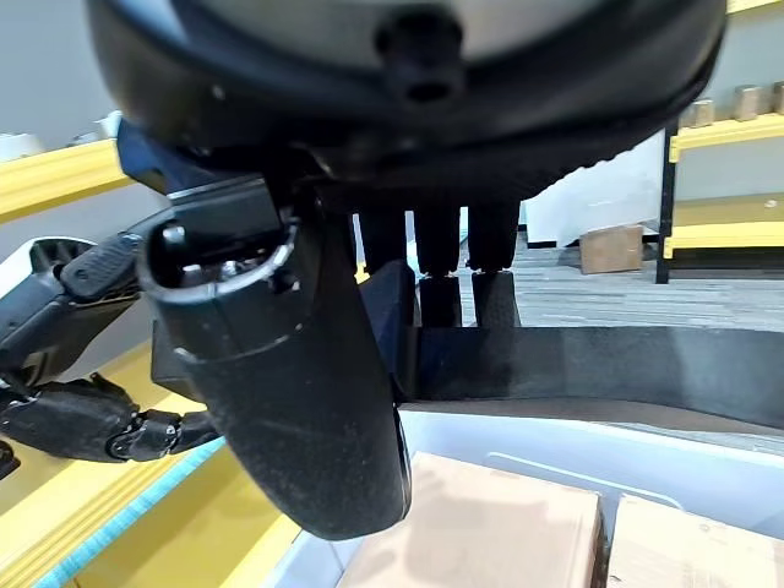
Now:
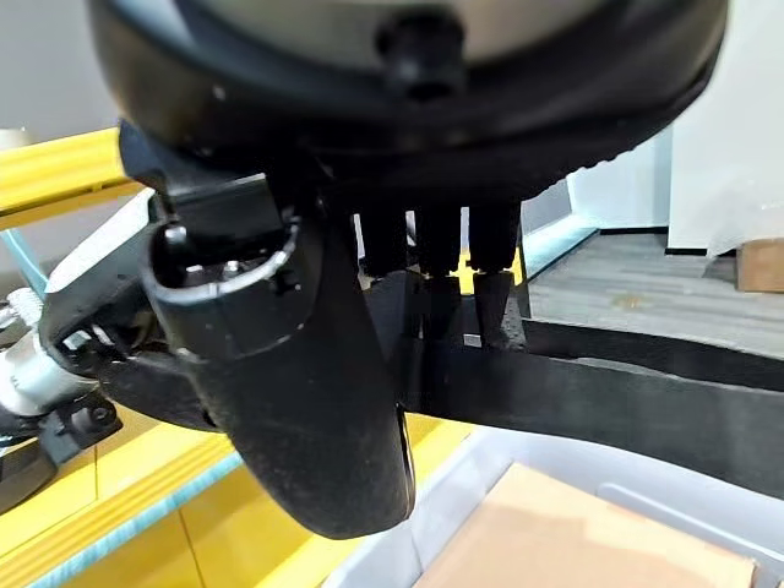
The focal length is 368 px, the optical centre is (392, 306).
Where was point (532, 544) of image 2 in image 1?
[436, 519]
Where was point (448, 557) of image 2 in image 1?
[367, 551]
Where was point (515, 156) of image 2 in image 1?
on the gripper
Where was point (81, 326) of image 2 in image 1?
out of view
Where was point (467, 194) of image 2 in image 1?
on the gripper
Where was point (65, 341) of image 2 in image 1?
out of view
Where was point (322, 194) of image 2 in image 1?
on the gripper
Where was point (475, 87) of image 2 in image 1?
on the gripper
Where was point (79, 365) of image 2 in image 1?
out of view
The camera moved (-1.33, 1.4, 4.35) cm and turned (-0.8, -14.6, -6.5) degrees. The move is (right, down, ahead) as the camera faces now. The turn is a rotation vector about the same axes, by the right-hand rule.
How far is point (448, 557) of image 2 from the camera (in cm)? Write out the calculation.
Same point in image 1: (367, 551)
Lens distortion: small
Without the rotation = (367, 551) rotated by (0.8, 14.6, 6.5) degrees = (434, 546)
Parallax in x = 434 - 448 = -14 px
Pixels from centre = 434 - 392 = 42 px
Depth = (focal length × move right - pixels from centre × move ahead) / parallax = (368 × (-1.33) - 42 × 4.35) / (-14) = (-489.44 - 182.7) / (-14) = -672.14 / (-14) = 48.0 cm
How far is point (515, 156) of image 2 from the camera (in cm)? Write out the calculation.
Same point in image 1: it moves with the camera, so can't triangulate
Depth by eye ≈ 6.1 cm
